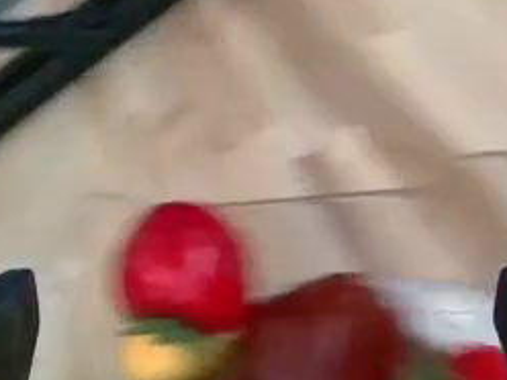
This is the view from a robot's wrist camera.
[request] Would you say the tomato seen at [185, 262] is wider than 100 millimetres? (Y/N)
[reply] N
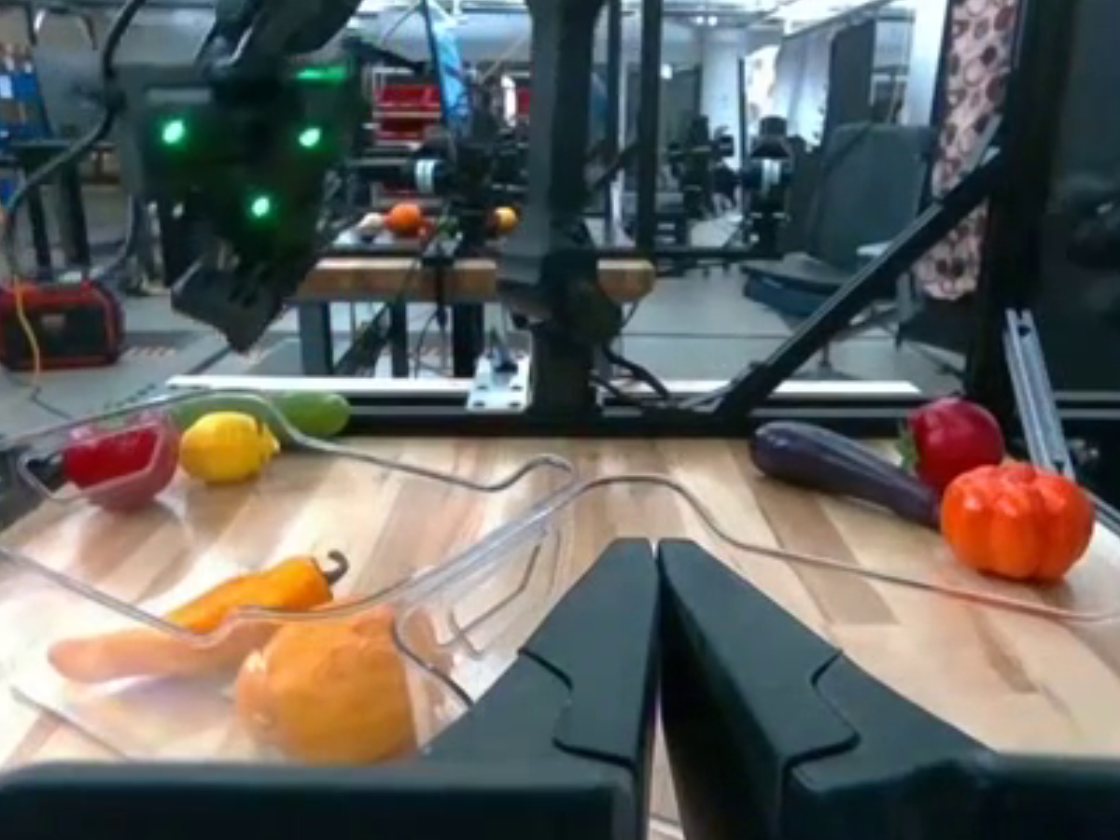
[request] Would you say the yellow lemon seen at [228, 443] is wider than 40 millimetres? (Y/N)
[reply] Y
